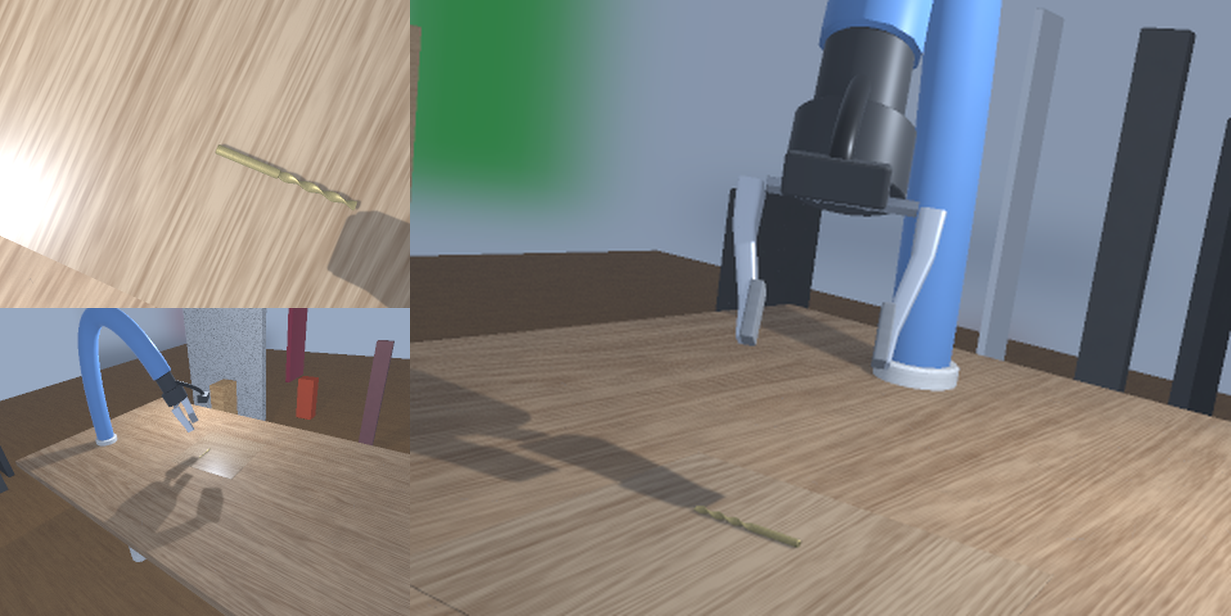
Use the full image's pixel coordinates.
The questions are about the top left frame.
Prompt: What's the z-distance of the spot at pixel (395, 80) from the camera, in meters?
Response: About 0.195 m

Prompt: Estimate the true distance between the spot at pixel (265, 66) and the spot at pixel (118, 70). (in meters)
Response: About 0.072 m

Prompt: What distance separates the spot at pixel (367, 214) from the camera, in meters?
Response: About 0.195 m

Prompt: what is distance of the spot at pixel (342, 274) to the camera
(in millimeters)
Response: About 196 mm

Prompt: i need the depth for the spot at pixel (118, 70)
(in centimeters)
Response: About 20.5 cm

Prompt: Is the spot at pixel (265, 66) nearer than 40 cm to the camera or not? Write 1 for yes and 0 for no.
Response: 1

